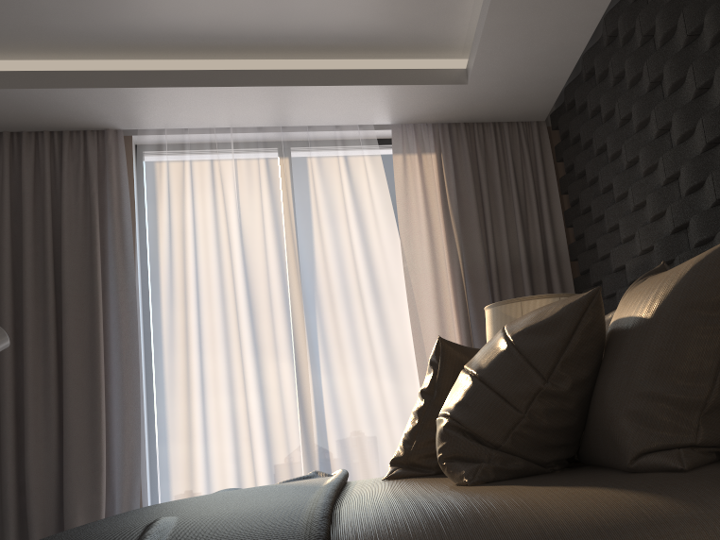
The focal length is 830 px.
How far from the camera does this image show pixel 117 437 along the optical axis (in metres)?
4.22

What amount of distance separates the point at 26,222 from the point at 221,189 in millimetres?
991

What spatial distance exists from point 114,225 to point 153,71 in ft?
2.80

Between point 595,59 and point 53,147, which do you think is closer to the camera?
point 595,59

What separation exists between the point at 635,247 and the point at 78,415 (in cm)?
278

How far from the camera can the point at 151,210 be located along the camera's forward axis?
180 inches

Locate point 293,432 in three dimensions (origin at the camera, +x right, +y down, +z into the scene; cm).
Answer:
(-35, 87, 449)

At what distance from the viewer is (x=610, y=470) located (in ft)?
5.64

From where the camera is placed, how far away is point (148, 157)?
4626mm

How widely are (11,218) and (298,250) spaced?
1478 millimetres

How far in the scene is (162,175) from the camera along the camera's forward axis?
15.2ft

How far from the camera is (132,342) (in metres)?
4.36

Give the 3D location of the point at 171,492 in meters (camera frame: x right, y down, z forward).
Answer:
(-0.95, 1.12, 4.28)

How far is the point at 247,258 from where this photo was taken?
15.0ft

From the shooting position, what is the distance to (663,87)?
3188mm

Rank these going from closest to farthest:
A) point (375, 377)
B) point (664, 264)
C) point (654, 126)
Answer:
point (664, 264)
point (654, 126)
point (375, 377)

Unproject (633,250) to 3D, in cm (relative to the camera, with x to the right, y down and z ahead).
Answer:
(125, -9, 371)

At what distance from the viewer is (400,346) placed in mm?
4608

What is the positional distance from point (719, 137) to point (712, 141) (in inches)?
1.4

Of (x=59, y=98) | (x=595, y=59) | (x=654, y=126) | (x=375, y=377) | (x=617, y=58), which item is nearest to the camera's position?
(x=654, y=126)

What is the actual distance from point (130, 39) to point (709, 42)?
8.56 feet

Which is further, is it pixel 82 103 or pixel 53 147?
pixel 53 147

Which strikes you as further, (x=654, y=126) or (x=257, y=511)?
(x=654, y=126)
